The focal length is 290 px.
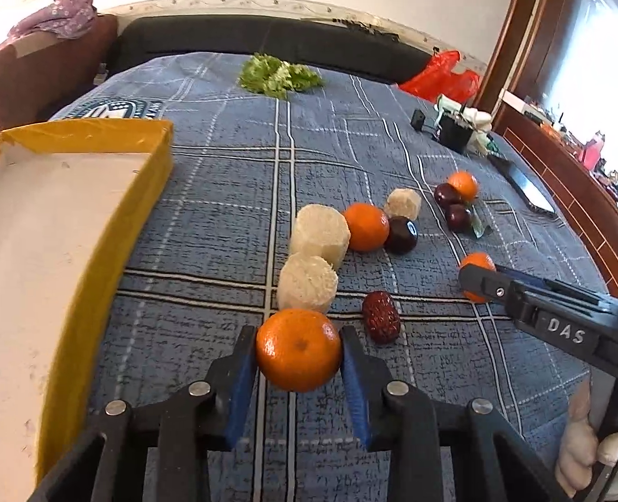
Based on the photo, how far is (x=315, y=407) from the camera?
122 millimetres

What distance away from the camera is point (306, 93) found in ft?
1.391

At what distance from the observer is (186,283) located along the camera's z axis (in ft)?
0.501

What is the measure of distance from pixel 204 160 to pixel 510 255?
12.46 inches

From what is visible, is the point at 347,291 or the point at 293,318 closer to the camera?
the point at 293,318

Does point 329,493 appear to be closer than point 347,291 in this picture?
Yes

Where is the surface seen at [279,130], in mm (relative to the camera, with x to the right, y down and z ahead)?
(-32, -135, 298)

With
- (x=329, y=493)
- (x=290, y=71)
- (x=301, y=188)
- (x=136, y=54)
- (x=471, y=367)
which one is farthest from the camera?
(x=136, y=54)

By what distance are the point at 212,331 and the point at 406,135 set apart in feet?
1.144

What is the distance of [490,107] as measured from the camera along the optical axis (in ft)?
4.121

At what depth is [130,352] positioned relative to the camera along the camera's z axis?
117 mm

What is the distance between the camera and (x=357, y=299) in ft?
0.565

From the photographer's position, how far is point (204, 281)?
0.157m

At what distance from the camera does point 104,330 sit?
4.71 inches

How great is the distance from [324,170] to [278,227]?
8.8 cm

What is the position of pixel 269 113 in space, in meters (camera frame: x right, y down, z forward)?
(-0.047, -0.170, 0.322)

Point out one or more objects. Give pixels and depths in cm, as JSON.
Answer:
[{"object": "orange", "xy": [299, 350], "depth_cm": 9.8}, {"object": "red date", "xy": [381, 317], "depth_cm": 14.9}, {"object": "yellow box", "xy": [68, 244], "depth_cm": 14.2}]

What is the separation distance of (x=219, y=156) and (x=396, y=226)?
168 millimetres
